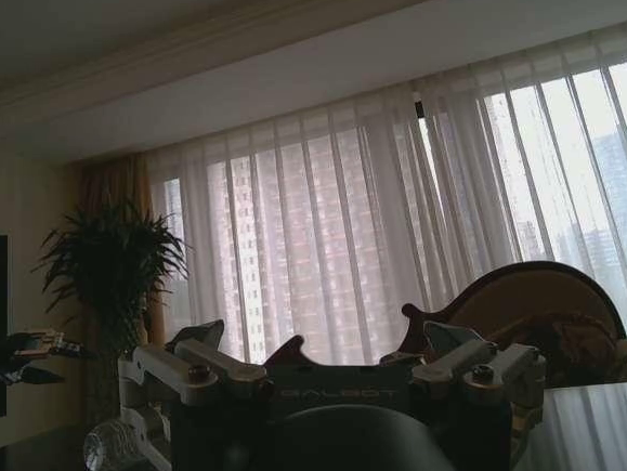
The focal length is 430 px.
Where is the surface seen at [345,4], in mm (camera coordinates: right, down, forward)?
(149, -1051, 1912)

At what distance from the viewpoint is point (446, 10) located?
189.0 cm

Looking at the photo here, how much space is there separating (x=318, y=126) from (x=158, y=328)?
172.8 cm

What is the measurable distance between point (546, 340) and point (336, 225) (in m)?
1.43

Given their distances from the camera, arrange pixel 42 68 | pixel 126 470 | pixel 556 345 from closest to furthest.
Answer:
pixel 126 470, pixel 556 345, pixel 42 68

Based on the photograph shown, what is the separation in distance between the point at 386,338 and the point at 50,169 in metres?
2.49

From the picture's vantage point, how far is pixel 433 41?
7.048 ft

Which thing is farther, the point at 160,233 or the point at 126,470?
the point at 160,233

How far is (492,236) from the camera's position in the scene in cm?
244.5

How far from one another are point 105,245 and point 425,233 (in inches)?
69.18

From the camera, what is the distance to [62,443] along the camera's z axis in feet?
2.32

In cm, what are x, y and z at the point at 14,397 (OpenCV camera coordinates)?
(-170.8, 93.0, 237.7)

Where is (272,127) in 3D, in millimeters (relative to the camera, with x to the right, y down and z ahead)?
(-281, -746, 2906)

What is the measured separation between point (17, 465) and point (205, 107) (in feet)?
7.09

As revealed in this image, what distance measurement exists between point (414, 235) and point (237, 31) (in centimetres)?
148.0

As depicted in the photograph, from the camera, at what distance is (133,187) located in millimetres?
2968

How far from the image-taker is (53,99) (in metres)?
2.31

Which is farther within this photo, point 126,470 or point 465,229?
point 465,229

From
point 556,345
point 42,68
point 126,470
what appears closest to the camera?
point 126,470

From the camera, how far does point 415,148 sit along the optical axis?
2.63 meters

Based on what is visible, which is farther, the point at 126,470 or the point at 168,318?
the point at 168,318

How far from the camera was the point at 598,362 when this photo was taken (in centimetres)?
142.1

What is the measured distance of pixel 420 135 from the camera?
2639 millimetres
